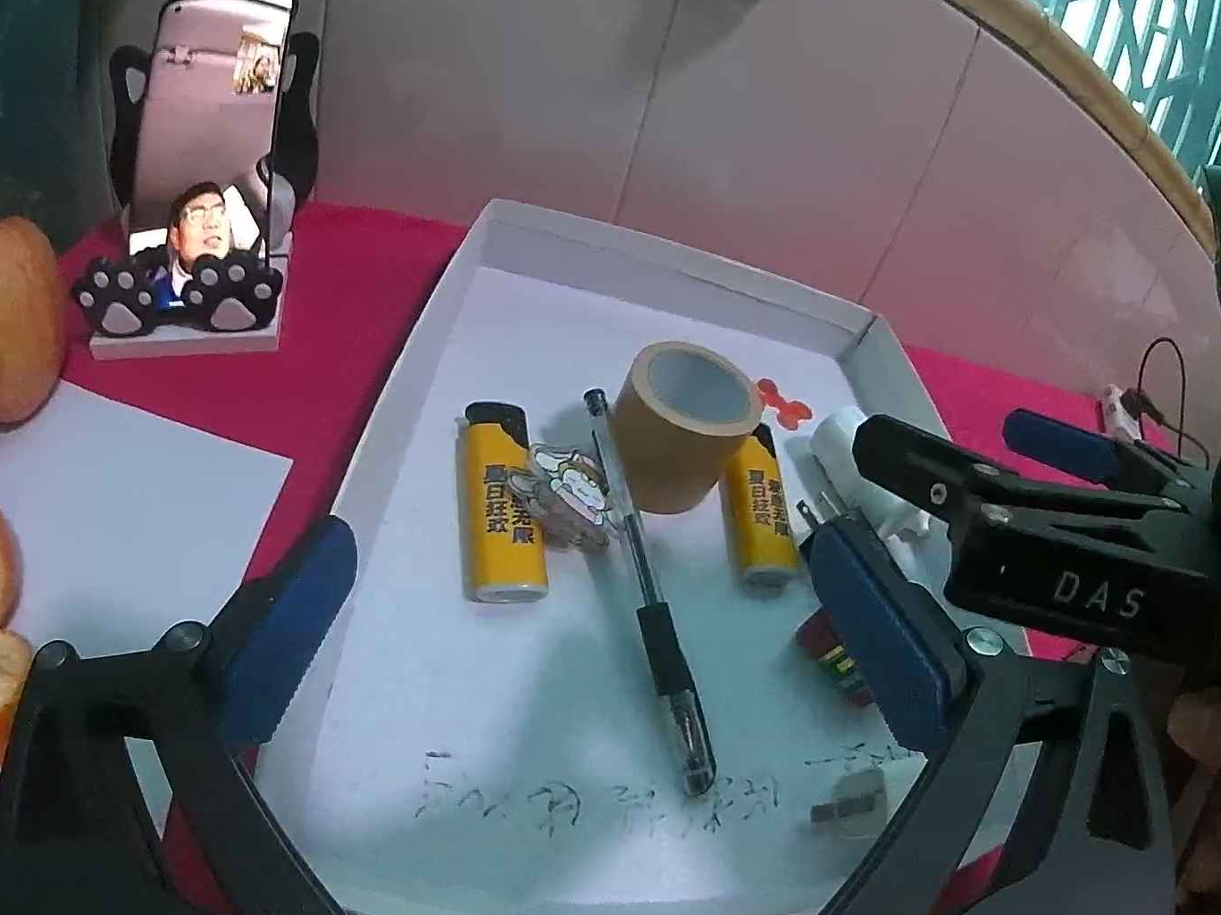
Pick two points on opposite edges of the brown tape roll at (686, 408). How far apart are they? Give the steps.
Physical span: about 4.6 cm
Opposite edges: (622, 390), (726, 464)
Apparent span = sqrt((726 - 622)^2 + (464 - 390)^2) = 128 px
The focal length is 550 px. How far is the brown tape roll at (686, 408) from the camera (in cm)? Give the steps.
Depth = focal length * physical span / apparent span = 550 * 4.6 / 128 = 19.8 cm
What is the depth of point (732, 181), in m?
0.32
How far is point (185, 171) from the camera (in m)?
0.19
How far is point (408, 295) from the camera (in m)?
0.28
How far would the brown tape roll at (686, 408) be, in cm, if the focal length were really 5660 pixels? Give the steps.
Depth = focal length * physical span / apparent span = 5660 * 4.6 / 128 = 203.4 cm
